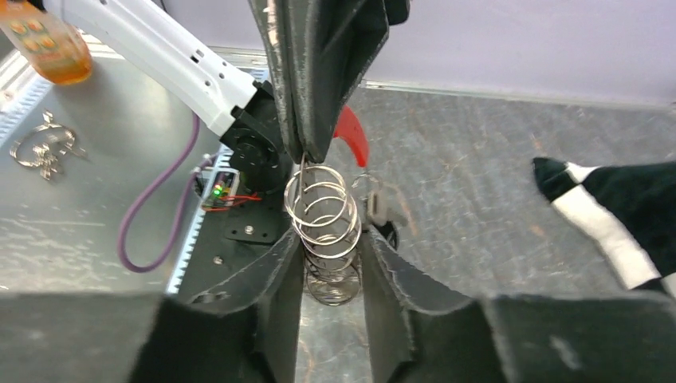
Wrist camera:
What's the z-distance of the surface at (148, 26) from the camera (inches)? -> About 12.8 in from the camera.
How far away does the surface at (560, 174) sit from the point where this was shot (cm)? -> Estimated at 48.4 cm.
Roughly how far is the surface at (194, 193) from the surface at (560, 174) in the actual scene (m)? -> Just about 0.518 m.
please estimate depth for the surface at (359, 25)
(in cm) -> About 15.3 cm.
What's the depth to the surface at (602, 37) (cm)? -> It's about 58.8 cm away.
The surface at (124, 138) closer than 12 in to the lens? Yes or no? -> No
